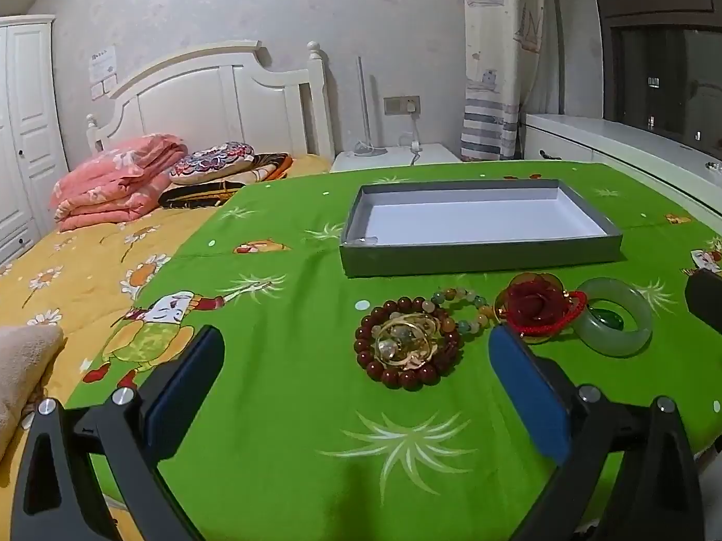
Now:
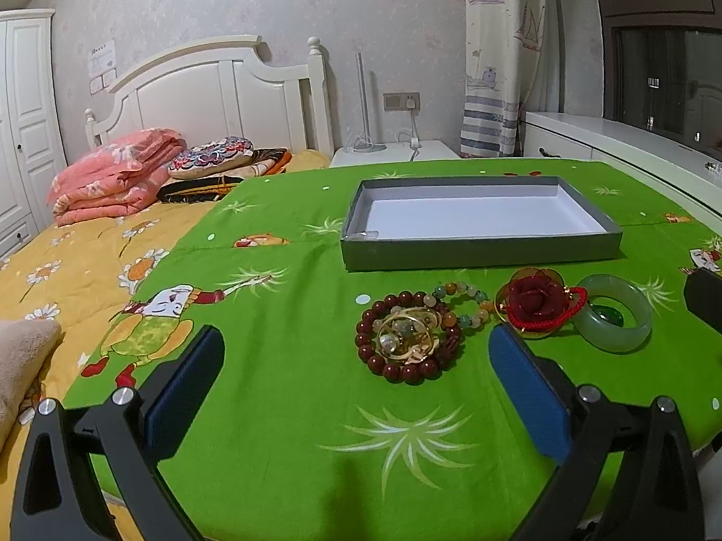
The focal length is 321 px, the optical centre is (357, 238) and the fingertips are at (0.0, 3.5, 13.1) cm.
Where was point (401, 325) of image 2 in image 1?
[400, 331]
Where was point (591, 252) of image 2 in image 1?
[591, 255]
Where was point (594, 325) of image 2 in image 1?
[594, 329]
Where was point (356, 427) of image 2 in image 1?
[355, 433]
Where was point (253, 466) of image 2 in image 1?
[254, 470]
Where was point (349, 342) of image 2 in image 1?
[348, 348]
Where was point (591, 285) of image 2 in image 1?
[591, 289]
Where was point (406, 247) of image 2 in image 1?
[405, 252]
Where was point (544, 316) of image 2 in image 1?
[543, 321]
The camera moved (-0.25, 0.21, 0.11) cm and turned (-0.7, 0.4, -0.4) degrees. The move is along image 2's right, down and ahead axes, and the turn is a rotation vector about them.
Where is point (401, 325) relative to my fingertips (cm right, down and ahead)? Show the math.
Same point in image 1: (400, 331)
Lens distortion: small
Corrected for the turn = (400, 331) rotated by (0.7, -0.4, 0.4) degrees = (397, 327)
Disparity in x = 397 - 401 = -4 px, too small to triangulate
Depth by eye ≈ 21.4 cm
Right of the camera ≈ 3.1 cm
Down from the camera ≈ 6.0 cm
Offset = (right, down, depth) - fingertips = (3.1, 6.0, 21.4) - (0.0, 3.5, 13.1) = (3.1, 2.5, 8.3) cm
If I closed now, would that point be between the fingertips? no
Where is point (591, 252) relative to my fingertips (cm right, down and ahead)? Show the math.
Same point in image 1: (591, 255)
Lens distortion: too large to triangulate
Depth by eye ≈ 25.6 cm
Right of the camera ≈ 23.2 cm
Down from the camera ≈ 1.4 cm
Offset = (right, down, depth) - fingertips = (23.2, 1.4, 25.6) - (0.0, 3.5, 13.1) = (23.2, -2.1, 12.5) cm
If I closed now, would that point be between the fingertips? no
